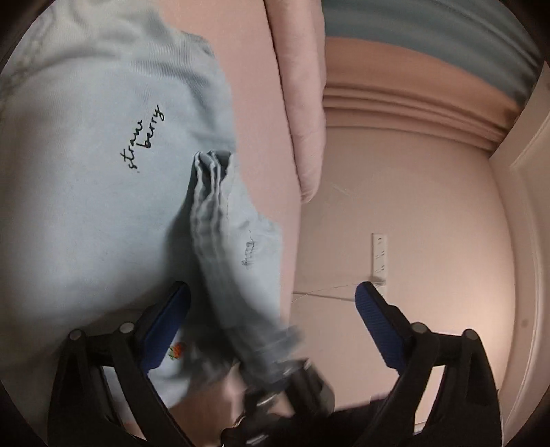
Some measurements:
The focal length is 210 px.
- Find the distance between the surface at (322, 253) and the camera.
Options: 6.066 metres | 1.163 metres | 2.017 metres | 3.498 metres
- 1.163 metres
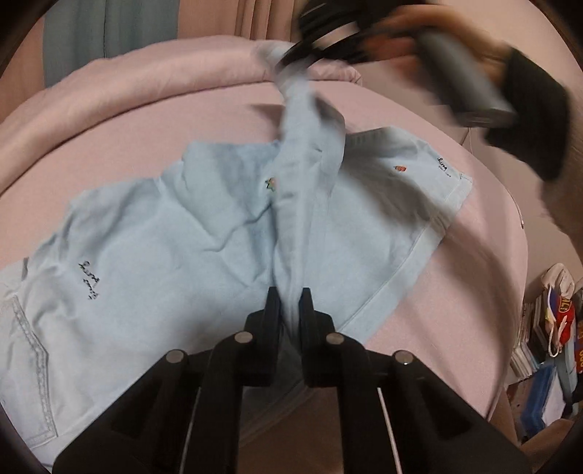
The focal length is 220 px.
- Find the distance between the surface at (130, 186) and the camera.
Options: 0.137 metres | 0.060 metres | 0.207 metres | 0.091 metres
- 0.137 metres
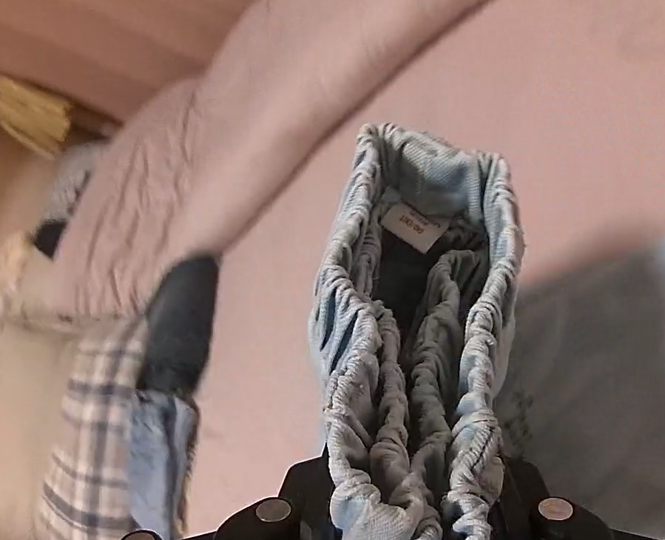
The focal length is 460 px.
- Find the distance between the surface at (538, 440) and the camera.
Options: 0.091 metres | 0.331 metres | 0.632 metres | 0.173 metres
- 0.173 metres
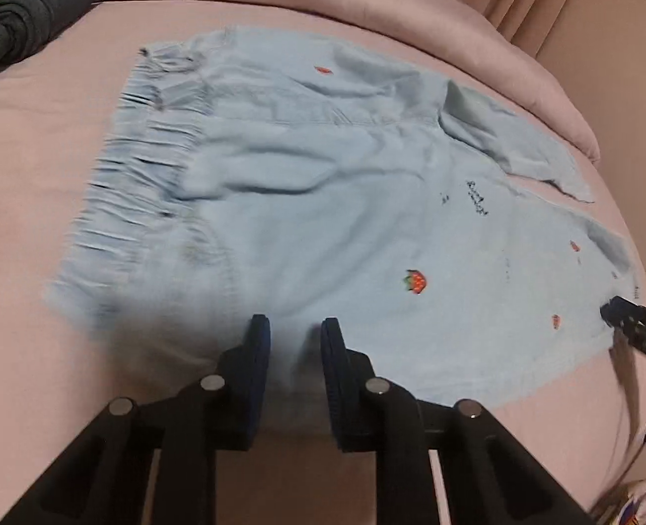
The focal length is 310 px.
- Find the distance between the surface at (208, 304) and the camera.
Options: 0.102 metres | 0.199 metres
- 0.102 metres
